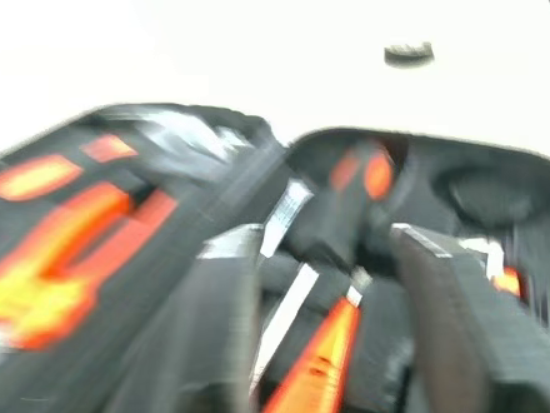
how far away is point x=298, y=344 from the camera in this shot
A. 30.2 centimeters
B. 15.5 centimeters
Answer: B
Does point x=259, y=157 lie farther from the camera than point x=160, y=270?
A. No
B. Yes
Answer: B
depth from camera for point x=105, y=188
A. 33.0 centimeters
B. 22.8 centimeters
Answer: B
